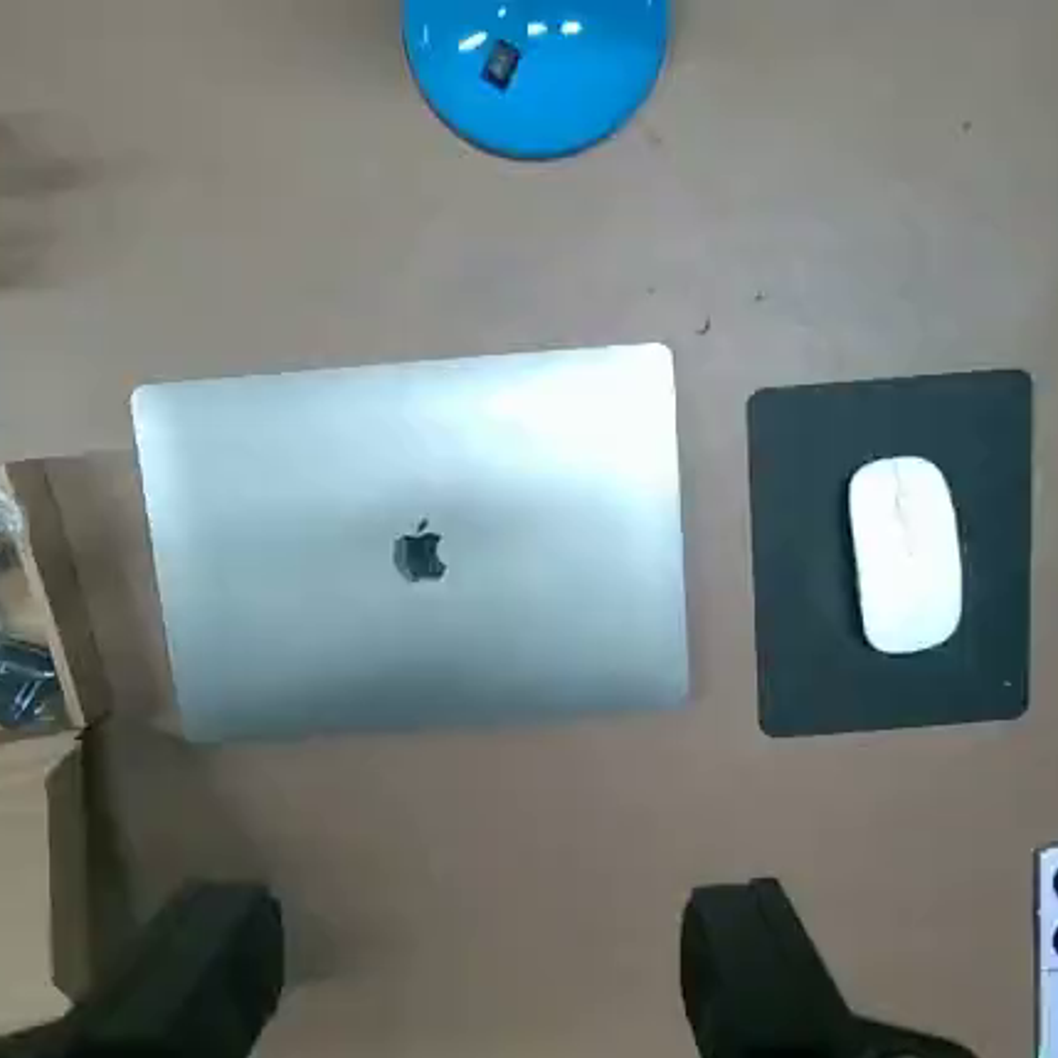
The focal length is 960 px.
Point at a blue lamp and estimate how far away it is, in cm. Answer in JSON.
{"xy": [533, 80], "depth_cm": 50.0}
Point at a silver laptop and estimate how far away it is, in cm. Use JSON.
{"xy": [420, 543], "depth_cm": 55.1}
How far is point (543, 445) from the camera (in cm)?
54.0
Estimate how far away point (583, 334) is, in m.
0.534
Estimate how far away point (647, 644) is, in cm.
56.3
